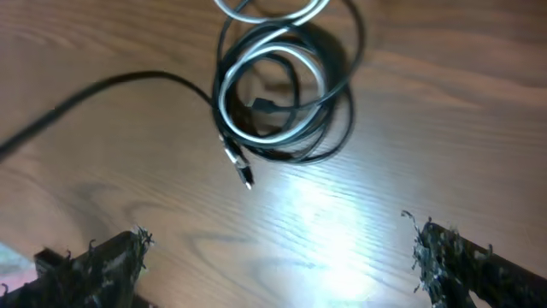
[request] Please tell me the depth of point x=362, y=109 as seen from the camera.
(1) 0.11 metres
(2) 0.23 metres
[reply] (2) 0.23 metres
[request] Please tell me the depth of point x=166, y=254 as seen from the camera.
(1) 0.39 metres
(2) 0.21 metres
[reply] (1) 0.39 metres
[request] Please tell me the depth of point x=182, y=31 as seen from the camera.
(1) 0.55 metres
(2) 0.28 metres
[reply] (2) 0.28 metres
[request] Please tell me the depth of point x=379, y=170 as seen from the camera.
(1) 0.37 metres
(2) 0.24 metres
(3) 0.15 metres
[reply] (2) 0.24 metres
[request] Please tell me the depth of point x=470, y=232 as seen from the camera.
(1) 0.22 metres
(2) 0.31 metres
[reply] (1) 0.22 metres
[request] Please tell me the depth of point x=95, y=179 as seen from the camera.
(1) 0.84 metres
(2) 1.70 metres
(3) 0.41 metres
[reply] (3) 0.41 metres
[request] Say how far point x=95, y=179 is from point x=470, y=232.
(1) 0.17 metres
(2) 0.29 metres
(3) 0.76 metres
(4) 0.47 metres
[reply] (4) 0.47 metres
